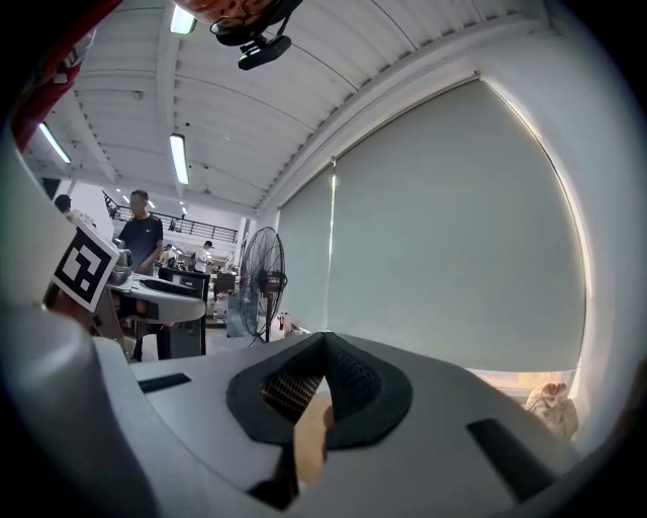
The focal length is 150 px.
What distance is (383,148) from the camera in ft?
3.776

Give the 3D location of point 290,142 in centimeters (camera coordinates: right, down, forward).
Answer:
(-49.1, -160.2, 182.3)

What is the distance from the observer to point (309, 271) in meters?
1.745

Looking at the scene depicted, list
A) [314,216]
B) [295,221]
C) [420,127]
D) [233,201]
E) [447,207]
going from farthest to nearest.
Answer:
[233,201] > [295,221] > [314,216] > [420,127] > [447,207]

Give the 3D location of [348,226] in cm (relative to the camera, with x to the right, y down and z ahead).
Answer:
(20.7, -27.2, 136.3)

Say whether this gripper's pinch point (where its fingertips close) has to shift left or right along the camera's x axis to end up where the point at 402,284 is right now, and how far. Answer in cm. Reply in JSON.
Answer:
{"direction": "right", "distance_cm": 48.8}

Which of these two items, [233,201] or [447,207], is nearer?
[447,207]

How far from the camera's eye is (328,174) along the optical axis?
1.806 m

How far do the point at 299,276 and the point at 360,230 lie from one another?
1039 millimetres

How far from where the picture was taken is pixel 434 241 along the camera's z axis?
767mm

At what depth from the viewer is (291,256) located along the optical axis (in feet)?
7.285

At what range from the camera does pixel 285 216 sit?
2740mm

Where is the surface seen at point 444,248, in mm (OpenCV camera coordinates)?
(655, -41, 715)

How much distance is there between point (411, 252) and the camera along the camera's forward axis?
86.8 cm

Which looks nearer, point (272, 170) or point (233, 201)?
point (272, 170)

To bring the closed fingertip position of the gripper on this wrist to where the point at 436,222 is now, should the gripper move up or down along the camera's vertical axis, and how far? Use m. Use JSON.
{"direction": "up", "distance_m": 0.252}

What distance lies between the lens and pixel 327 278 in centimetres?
147.4

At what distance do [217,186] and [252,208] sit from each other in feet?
3.656

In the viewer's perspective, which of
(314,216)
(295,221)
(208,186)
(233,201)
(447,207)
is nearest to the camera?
(447,207)

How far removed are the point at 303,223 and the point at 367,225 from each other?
3.706ft

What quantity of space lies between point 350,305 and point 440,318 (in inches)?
26.21

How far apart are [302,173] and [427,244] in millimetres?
1978

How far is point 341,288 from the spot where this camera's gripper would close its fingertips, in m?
1.224

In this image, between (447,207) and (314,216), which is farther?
(314,216)

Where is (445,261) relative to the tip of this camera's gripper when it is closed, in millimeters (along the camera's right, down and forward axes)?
(658, -22, 596)

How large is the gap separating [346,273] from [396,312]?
530mm

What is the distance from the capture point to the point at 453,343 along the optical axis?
58.0 cm
